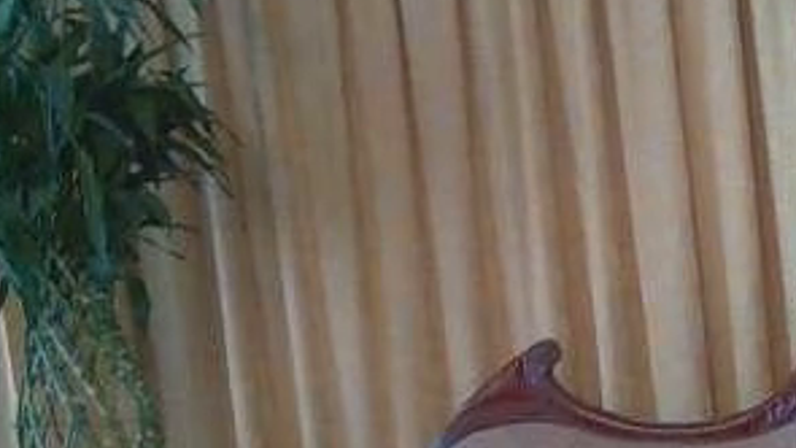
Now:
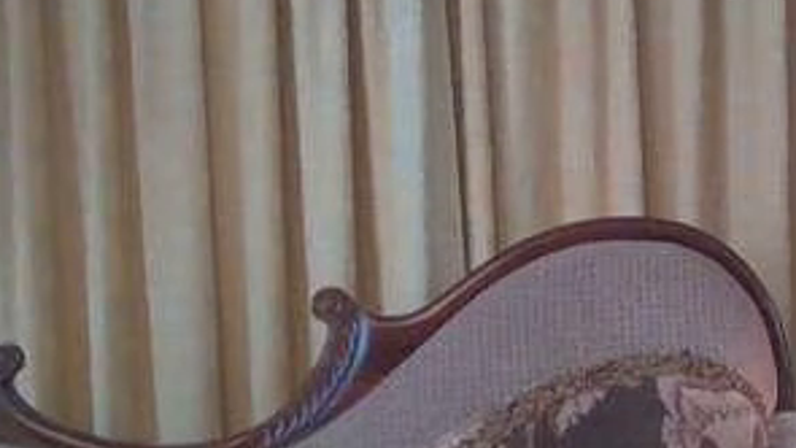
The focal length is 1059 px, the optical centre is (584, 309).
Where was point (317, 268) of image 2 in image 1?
[792, 255]
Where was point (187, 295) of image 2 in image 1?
[676, 285]
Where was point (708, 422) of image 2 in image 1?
out of view
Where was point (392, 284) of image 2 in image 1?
out of view
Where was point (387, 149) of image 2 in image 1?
out of view
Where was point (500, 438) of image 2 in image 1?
out of view
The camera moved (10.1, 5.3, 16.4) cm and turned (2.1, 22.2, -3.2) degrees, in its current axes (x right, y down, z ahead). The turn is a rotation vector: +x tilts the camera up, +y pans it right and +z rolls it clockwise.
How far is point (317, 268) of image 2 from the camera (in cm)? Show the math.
Match in image 1: (792, 255)
Lens distortion: small
With the camera's turn undone = (792, 255) rotated by (-2.1, -22.2, 3.2) degrees = (378, 294)
Disparity in x = 378 − 317 = 61 px
Pixels from centre = 378 − 584 = -206 px
Depth = (focal length × move right − pixels from centre × move ahead) / disparity = (1059 × 10.1 − (-206) × 16.4) / 61 = (10695.9 − (-3378.4)) / 61 = 14074.3 / 61 = 230.7 cm
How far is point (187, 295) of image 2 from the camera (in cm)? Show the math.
Match in image 1: (676, 285)
Lens distortion: small
With the camera's turn undone = (676, 285) rotated by (-2.1, -22.2, 3.2) degrees = (256, 318)
Disparity in x = 256 − 187 = 69 px
Pixels from centre = 256 − 584 = -328 px
Depth = (focal length × move right − pixels from centre × move ahead) / disparity = (1059 × 10.1 − (-328) × 16.4) / 69 = (10695.9 − (-5379.2)) / 69 = 16075.1 / 69 = 233.0 cm
